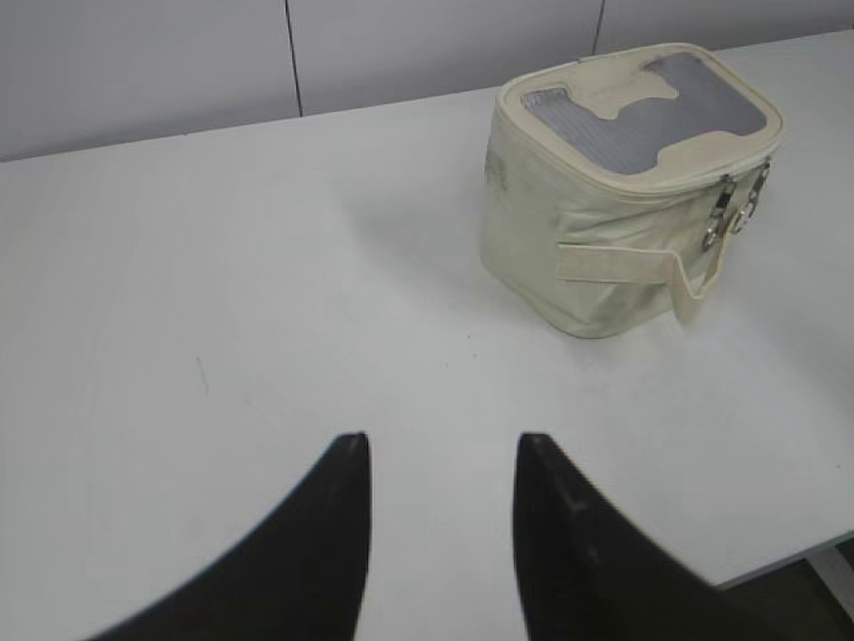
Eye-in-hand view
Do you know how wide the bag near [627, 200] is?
~177 millimeters

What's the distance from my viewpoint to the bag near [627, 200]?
~381 millimeters

